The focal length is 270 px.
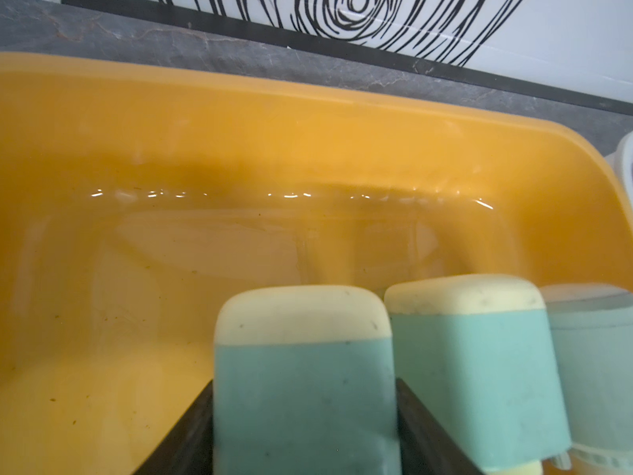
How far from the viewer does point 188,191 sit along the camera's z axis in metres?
0.157

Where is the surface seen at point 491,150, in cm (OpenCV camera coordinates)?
(11.1, -5.2, 17.4)

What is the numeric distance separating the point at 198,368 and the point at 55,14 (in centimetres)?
23.0

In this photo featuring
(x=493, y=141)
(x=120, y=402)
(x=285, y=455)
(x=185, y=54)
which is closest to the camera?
(x=285, y=455)

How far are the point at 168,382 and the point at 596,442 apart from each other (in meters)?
0.196

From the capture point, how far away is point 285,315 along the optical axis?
7.5cm

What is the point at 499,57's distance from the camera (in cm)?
30.2

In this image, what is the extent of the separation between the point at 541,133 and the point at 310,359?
0.187 metres

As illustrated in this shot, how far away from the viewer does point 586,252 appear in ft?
0.600

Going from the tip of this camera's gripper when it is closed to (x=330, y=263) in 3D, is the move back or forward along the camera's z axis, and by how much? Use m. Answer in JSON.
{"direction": "forward", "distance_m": 0.082}

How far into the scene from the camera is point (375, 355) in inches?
2.95

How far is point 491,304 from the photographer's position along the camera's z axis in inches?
4.21

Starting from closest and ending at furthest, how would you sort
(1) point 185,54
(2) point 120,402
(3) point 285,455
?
1. (3) point 285,455
2. (2) point 120,402
3. (1) point 185,54

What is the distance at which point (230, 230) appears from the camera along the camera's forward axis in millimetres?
161

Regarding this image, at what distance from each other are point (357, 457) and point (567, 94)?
18.44 inches

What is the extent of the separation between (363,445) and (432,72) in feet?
1.052

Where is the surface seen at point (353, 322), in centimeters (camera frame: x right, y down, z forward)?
(1.0, 2.3, 7.6)

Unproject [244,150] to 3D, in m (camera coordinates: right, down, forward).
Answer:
(-0.039, -0.044, 0.141)

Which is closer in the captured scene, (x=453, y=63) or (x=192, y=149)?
(x=192, y=149)

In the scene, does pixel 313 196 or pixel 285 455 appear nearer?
pixel 285 455

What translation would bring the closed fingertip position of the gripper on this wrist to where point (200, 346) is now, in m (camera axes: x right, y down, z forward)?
(-0.060, 0.005, 0.048)

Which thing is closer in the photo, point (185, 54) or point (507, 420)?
point (507, 420)

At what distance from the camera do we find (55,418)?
119mm

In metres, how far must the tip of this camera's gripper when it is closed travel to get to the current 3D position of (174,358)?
0.085

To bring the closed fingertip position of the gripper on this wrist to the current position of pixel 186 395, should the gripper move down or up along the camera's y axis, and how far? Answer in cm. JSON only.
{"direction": "down", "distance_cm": 2.7}

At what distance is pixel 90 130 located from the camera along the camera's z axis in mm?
111
